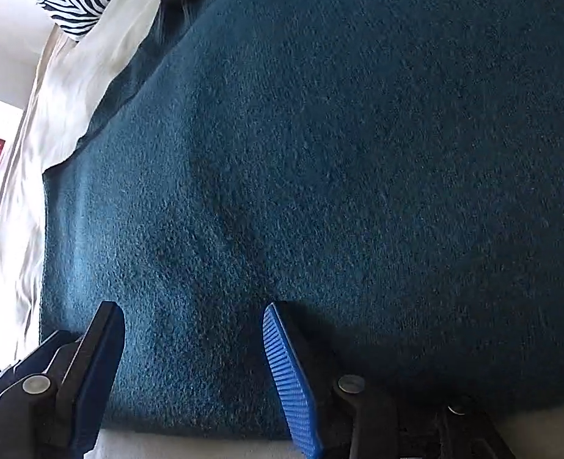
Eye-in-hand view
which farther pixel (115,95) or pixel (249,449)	pixel (115,95)
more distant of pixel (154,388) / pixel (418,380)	pixel (154,388)
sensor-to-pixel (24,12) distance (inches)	62.9
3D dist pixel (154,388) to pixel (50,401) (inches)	3.8
